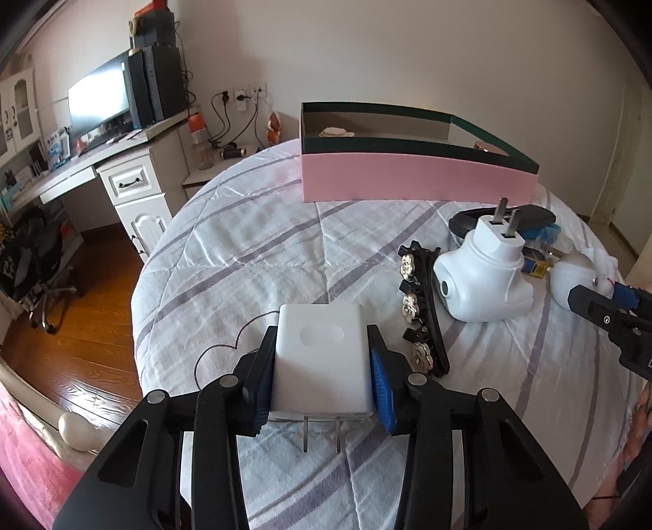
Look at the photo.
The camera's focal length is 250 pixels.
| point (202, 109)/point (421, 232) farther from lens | point (202, 109) |
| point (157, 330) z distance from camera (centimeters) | 12 |
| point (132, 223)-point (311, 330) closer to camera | point (311, 330) |
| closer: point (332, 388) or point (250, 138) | point (332, 388) |
